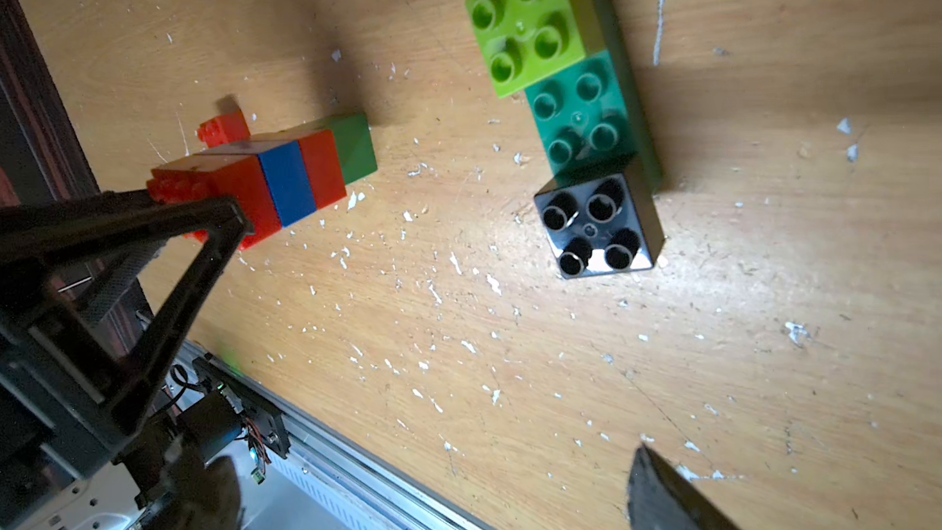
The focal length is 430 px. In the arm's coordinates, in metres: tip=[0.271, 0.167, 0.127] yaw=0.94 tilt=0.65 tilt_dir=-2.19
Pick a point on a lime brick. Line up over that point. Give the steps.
Lime brick: pixel (529, 13)
Where the gripper would land: (601, 249)
Gap right in the picture ≈ -0.024 m
Gap up in the picture ≈ 0.084 m
Picture right, in the arm's axes = (cos(yaw), sin(yaw)) = (cos(0.94), sin(0.94)) = (0.590, 0.808)
Picture up, in the arm's axes = (-sin(yaw), cos(yaw)) = (-0.808, 0.590)
Move = gap right * picture right + gap up * picture up = -0.024 * (0.590, 0.808) + 0.084 * (-0.808, 0.590) = (-0.082, 0.030) m
Target = tip + move = (0.271, 0.167) + (-0.082, 0.030) = (0.189, 0.197) m
Distance to move = sqrt((-0.082)^2 + 0.030^2) = 0.087 m
Already lined up (within 0.02 m)? 0.087 >= 0.02, so no
